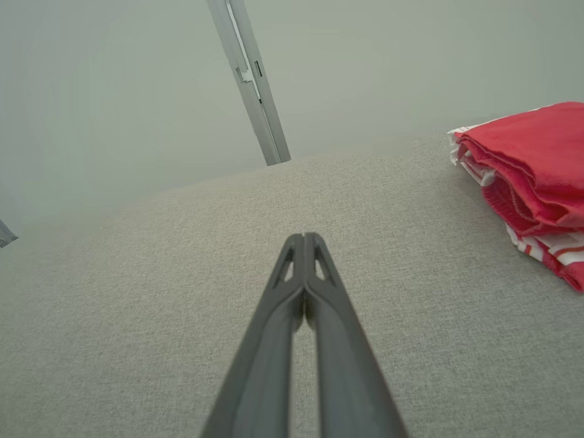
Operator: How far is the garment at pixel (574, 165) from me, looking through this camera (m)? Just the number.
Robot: 0.192
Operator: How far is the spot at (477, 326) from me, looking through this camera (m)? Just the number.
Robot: 0.196
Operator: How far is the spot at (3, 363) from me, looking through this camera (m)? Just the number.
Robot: 0.293
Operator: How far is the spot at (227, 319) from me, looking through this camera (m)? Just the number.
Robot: 0.254
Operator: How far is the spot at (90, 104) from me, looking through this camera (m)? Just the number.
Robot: 0.787
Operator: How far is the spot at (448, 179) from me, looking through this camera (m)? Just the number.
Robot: 0.326
